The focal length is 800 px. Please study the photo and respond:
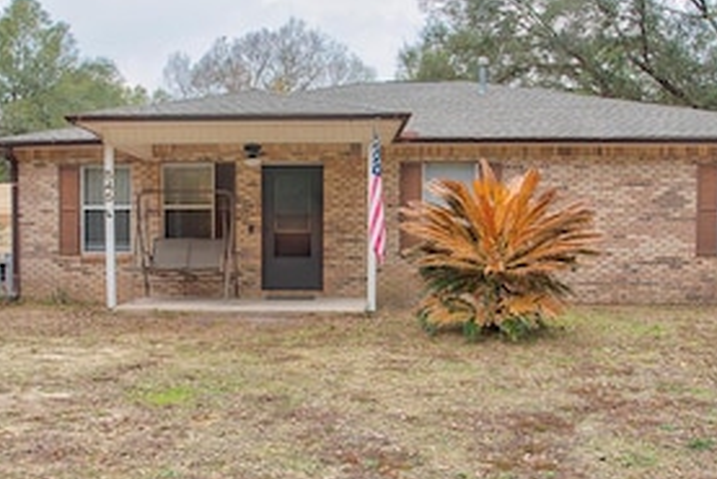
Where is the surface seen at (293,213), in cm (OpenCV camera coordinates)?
(-101, -38, 1202)

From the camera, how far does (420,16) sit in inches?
1069

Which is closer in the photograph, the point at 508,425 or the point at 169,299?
the point at 508,425

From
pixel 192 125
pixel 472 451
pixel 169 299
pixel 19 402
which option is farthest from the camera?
pixel 169 299

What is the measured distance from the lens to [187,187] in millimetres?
11972

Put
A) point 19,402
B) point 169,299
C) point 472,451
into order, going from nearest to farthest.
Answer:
point 472,451 → point 19,402 → point 169,299

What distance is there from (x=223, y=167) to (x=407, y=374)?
6471 millimetres

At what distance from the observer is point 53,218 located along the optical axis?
1180cm

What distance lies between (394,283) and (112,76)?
3214 centimetres

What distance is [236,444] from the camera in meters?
4.15

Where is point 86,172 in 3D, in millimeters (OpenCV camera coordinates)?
(-4093, -1004, 11750)

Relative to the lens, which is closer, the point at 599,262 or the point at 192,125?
the point at 192,125

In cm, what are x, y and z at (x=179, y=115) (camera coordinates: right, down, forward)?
(-214, -147, 945)

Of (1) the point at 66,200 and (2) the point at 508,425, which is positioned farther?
(1) the point at 66,200

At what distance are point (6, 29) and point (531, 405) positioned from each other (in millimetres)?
34618

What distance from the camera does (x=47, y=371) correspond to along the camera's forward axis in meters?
6.07

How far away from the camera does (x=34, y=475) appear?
355 cm

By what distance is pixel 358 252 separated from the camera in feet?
39.3

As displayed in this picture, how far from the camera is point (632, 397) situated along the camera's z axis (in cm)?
554

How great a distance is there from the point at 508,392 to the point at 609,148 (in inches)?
285

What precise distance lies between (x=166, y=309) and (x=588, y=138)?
635 cm

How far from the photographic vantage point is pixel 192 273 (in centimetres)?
1185

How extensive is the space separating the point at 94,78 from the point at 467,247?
3261cm
